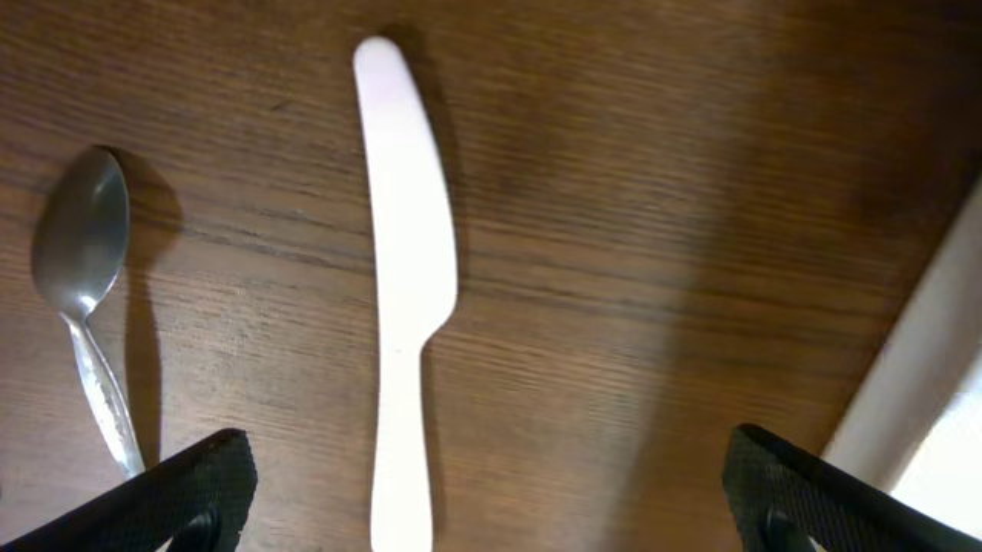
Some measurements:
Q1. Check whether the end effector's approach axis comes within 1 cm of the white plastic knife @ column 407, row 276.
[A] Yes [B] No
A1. [B]

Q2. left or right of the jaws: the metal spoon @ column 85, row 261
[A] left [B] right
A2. [A]

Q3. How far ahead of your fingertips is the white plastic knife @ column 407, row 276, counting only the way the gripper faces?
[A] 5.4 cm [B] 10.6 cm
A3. [A]

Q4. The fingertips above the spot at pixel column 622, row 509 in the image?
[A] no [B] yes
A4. [B]

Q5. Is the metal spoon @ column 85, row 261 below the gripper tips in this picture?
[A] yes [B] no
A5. [B]

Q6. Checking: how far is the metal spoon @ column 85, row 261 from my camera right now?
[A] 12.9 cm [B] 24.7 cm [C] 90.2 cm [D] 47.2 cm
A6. [A]

